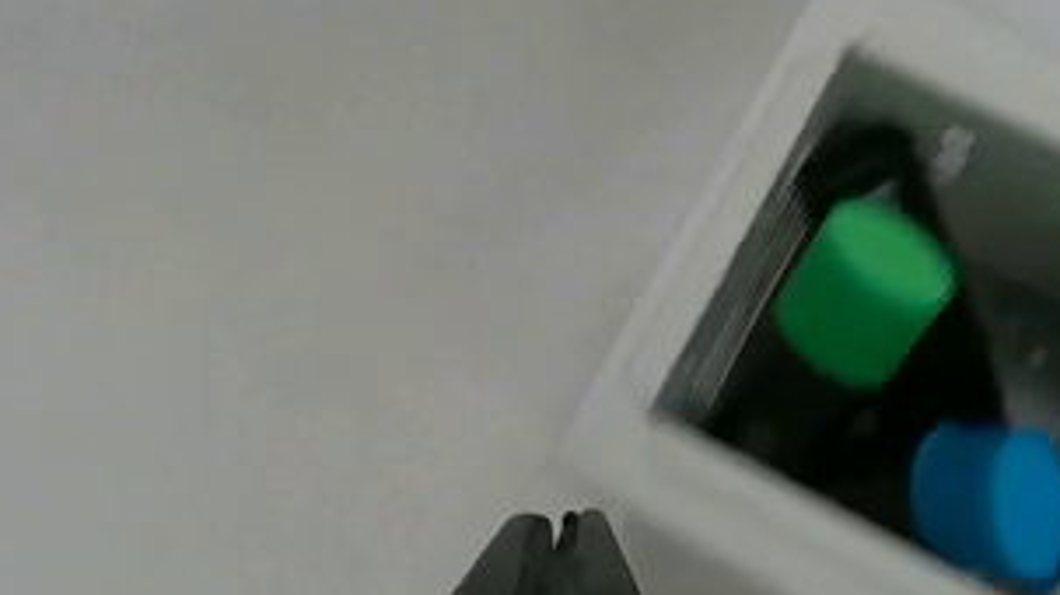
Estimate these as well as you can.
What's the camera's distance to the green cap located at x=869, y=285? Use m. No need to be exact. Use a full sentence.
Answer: The green cap located at x=869, y=285 is at a depth of 0.24 meters.
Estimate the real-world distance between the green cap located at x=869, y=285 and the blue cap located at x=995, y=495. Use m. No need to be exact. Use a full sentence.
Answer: The blue cap located at x=995, y=495 lies at a distance from the green cap located at x=869, y=285 of about 0.04 meters.
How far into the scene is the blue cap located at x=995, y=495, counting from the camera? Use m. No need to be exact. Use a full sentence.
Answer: From where the picture was taken, the blue cap located at x=995, y=495 is about 0.23 meters away.
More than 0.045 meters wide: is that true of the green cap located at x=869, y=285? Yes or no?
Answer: no
